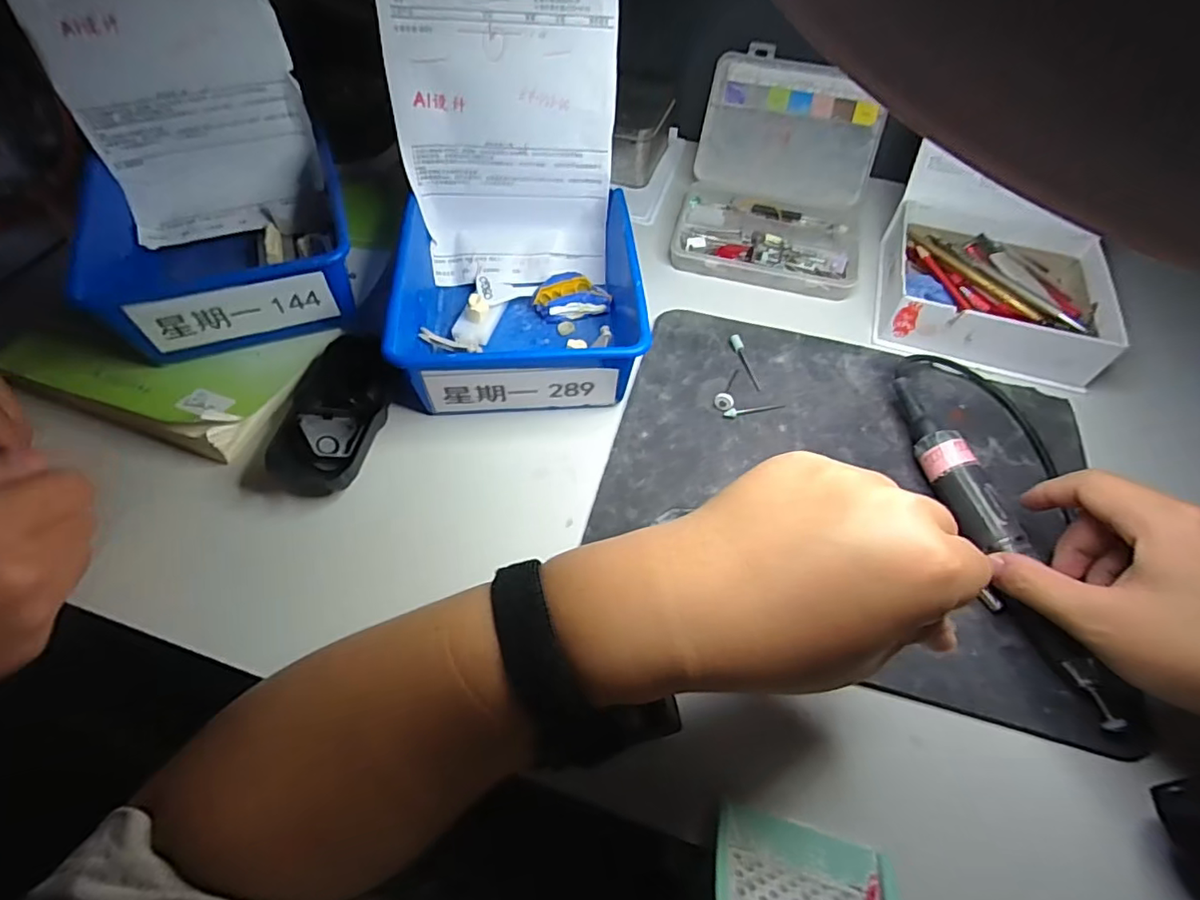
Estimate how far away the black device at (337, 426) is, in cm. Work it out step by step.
Edge pixels: (374, 338), (290, 494)
Physical size ≈ 11.1 cm
Size in pixels = √((374 − 290)² + (494 − 338)²) = 177 px
Focal length ≈ 570 px
Distance = focal length × physical size ÷ size in pixels = 570 × 11.1 ÷ 177 = 35.7 cm
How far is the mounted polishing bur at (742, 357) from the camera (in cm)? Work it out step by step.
Edge pixels: (732, 334), (761, 389)
Physical size ≈ 4.4 cm
Size in pixels = √((761 − 732)² + (389 − 334)²) = 62 px
Distance = focal length × physical size ÷ size in pixels = 570 × 4.4 ÷ 62 = 40.5 cm
